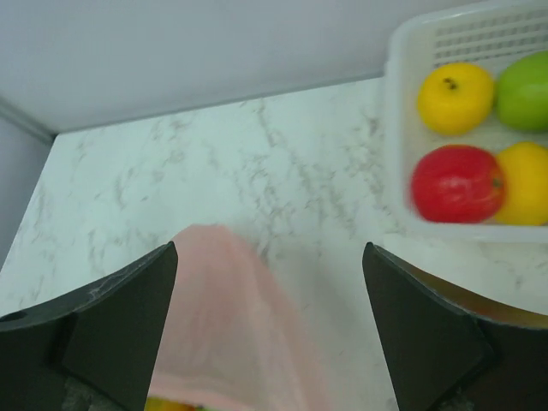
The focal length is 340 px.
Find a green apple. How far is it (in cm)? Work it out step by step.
Location: (522, 86)
Edge pixels: (521, 59), (521, 130)
Apparent size = 130 − 59 = 71 px
True size ≈ 7.2 cm
Distance = focal length × true size ÷ apparent size = 340 × 7.2 ÷ 71 = 34.5 cm
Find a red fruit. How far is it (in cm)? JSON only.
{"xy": [457, 187], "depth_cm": 28.4}
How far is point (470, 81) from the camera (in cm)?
35.8
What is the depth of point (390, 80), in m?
0.36
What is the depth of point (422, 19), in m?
0.37
